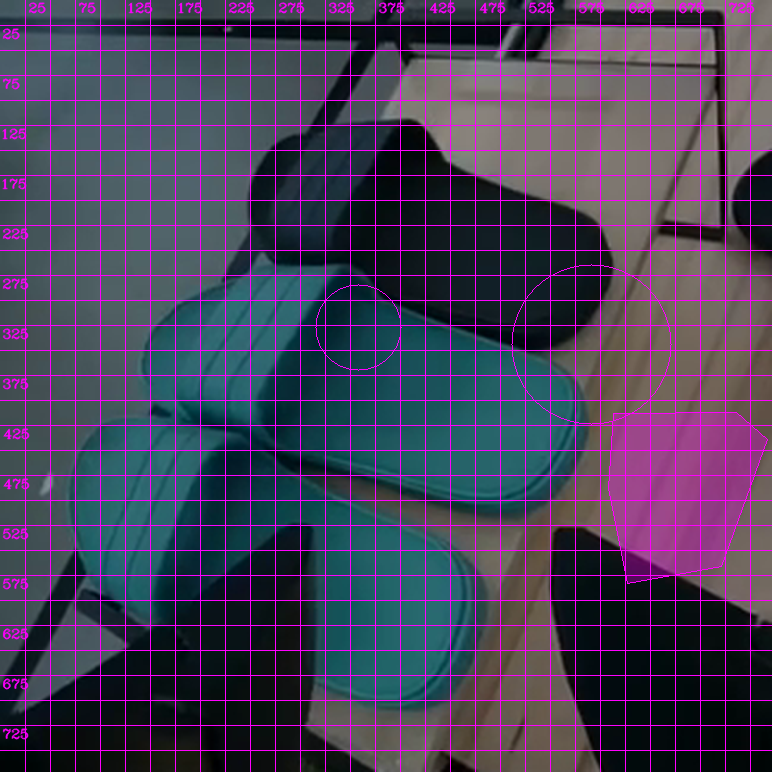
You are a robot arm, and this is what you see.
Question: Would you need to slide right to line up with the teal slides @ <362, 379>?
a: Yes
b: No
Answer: b

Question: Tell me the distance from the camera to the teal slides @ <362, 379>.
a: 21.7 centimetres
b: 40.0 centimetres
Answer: b

